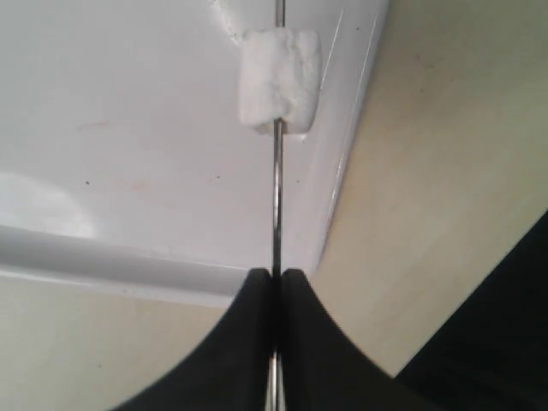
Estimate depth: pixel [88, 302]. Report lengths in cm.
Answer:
20.0 centimeters
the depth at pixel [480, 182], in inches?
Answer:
9.8 inches
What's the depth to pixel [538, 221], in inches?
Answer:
10.3 inches
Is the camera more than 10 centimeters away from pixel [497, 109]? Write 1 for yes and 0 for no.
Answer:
1
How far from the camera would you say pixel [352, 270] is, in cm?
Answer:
23.3 centimeters
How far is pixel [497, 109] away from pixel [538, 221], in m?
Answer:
0.076 meters
